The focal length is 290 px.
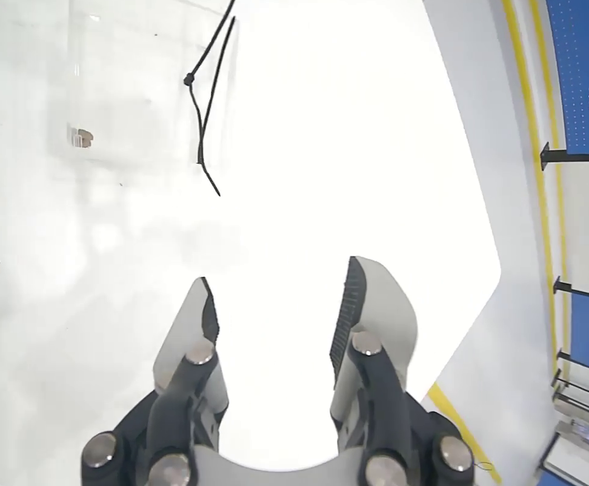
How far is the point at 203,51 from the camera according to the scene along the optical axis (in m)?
0.216

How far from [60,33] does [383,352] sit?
0.250m

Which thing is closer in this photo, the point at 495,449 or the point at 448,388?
the point at 448,388

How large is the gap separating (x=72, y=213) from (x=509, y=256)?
232.4 centimetres

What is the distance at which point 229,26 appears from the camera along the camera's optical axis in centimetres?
22.2

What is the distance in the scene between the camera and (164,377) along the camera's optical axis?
0.263 ft

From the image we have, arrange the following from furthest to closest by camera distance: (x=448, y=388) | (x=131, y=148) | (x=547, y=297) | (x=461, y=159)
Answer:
(x=547, y=297), (x=448, y=388), (x=461, y=159), (x=131, y=148)

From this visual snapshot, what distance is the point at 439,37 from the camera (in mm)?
1065

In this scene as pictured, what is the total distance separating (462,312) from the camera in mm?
496

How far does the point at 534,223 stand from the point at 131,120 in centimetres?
254.7

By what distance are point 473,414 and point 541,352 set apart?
132.5 centimetres

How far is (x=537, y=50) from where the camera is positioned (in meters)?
1.250

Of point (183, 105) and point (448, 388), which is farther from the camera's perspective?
point (448, 388)

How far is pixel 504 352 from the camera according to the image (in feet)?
7.495

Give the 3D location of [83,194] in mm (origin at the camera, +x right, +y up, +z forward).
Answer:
(-144, 33, 194)

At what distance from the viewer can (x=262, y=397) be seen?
1.002ft

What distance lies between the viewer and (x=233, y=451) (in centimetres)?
29.8

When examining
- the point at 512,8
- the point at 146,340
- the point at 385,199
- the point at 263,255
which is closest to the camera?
the point at 146,340

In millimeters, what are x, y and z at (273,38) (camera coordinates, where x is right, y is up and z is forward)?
(-18, 169, 241)

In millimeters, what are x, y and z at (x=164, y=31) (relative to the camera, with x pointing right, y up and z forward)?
(-91, 148, 200)

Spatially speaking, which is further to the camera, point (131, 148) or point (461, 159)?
point (461, 159)

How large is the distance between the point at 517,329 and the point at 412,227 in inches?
105.85

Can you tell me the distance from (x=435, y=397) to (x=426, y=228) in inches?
73.83
